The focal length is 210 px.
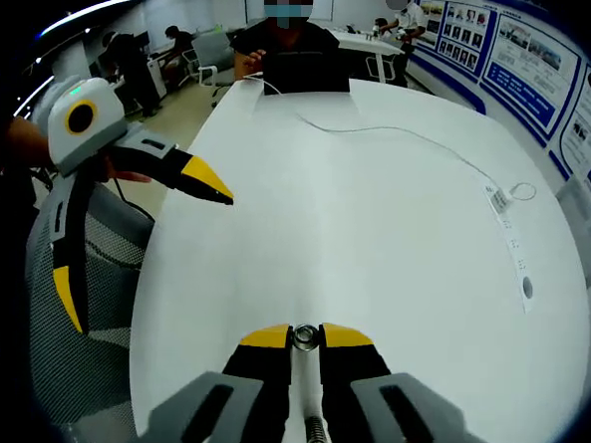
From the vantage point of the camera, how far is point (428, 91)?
8.424 feet

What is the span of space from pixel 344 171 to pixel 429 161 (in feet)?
0.58

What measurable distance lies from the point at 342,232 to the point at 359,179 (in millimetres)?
95

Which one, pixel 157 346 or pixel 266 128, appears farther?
pixel 266 128

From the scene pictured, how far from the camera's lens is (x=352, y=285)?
207mm

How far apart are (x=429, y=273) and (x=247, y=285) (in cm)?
21.0

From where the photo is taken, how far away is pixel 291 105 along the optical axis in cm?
42.9

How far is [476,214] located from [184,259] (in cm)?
44.0

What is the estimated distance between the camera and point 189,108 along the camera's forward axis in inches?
84.35

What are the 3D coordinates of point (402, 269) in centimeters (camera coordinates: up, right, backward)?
(-5.5, 12.1, -21.4)

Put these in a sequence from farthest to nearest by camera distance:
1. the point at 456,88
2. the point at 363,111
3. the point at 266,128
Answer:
the point at 456,88 > the point at 363,111 > the point at 266,128

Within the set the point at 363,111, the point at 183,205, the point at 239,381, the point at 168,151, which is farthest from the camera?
the point at 363,111

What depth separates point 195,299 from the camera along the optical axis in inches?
7.92

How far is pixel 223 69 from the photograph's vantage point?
69.64 inches

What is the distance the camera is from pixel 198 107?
6.940ft

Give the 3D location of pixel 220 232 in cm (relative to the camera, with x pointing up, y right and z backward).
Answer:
(-1.3, -9.2, -24.7)

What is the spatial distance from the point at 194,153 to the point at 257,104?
0.680ft

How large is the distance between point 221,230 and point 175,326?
5.08 inches

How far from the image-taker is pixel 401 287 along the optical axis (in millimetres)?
202

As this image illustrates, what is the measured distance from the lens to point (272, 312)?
0.20m

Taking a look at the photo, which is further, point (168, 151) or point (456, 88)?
point (456, 88)

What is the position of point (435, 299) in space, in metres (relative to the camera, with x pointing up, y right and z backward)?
(-0.089, 0.159, -0.190)
